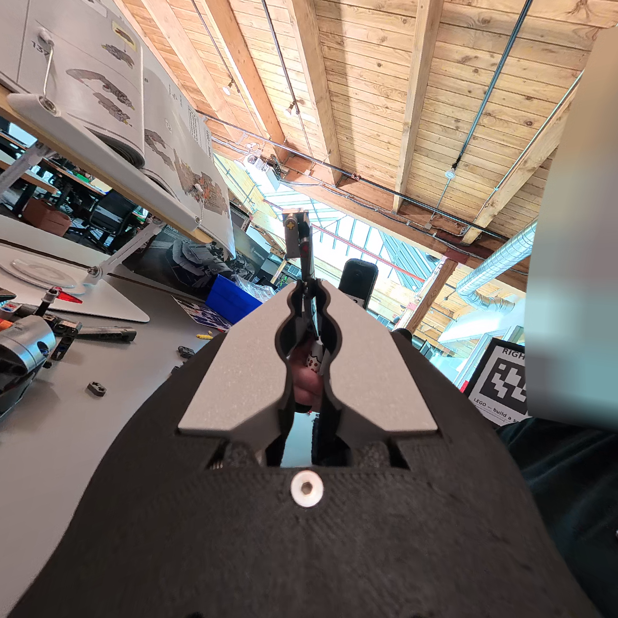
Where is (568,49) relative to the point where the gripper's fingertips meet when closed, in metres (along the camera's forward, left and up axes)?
(1.676, -1.827, 1.816)

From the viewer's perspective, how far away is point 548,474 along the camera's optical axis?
25.1 centimetres

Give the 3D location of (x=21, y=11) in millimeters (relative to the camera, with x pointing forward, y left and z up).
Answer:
(236, 262, 271)

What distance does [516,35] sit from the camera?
1.844 metres

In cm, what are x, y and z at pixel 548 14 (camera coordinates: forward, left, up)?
(173.2, -160.1, 196.9)

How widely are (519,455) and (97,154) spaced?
56.2 cm

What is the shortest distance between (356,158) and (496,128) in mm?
2049

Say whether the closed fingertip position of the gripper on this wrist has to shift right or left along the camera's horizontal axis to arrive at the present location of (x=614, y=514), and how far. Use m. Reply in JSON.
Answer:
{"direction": "right", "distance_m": 0.234}

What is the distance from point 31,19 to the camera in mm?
242

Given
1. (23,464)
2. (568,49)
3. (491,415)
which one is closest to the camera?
(23,464)

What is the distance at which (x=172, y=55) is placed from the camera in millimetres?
4422

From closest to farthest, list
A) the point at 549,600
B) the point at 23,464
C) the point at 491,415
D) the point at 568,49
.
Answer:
1. the point at 549,600
2. the point at 23,464
3. the point at 491,415
4. the point at 568,49

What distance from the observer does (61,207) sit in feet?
12.961

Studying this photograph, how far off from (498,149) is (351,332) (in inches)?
147.10

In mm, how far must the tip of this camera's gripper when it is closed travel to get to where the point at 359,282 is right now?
199

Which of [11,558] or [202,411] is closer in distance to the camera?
[202,411]

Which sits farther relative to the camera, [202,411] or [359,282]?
[359,282]

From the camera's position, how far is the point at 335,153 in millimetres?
4232

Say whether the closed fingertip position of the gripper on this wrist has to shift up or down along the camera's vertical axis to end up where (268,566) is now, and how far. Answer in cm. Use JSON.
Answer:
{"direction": "down", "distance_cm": 5.6}

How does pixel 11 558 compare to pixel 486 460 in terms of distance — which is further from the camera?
pixel 11 558

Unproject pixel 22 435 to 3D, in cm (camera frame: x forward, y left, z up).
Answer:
(14.6, 16.2, -7.1)

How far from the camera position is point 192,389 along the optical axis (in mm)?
73

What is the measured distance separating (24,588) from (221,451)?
11.9 centimetres

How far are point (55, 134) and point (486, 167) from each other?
390.3 cm

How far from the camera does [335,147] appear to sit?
4.150 metres

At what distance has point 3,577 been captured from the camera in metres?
0.097

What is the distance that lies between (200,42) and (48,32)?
17.372ft
